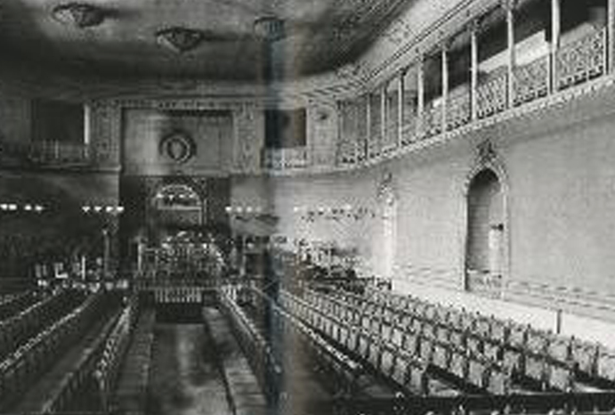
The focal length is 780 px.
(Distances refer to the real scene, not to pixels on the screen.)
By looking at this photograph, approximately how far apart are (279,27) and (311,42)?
7.22 ft

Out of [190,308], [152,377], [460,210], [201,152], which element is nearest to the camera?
[152,377]

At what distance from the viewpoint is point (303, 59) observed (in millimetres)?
23544

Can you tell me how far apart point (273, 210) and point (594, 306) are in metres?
16.3

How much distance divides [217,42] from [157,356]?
10.7m

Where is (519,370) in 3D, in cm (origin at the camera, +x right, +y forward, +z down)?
(250, 925, 192)

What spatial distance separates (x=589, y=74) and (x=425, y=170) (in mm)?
6552

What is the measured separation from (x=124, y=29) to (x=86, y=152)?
6.88 metres

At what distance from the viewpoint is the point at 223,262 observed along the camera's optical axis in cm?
2329

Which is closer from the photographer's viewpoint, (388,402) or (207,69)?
(388,402)

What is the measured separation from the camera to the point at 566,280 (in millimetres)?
12125

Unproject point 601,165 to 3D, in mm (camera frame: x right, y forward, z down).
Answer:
(4197, 11256, -605)

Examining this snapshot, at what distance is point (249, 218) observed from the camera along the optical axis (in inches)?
1057

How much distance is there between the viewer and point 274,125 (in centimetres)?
2718

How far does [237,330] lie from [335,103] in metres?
14.3

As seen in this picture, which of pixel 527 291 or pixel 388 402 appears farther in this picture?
pixel 527 291

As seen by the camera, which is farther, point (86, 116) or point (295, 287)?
point (86, 116)

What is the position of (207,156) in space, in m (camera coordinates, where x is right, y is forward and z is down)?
(-3.57, 27.61, -1.83)

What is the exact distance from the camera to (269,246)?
26.0 meters

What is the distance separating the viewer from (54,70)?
2514 cm

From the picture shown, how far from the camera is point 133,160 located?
1060 inches

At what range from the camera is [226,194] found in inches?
1073

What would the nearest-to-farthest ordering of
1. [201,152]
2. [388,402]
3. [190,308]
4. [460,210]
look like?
[388,402], [460,210], [190,308], [201,152]
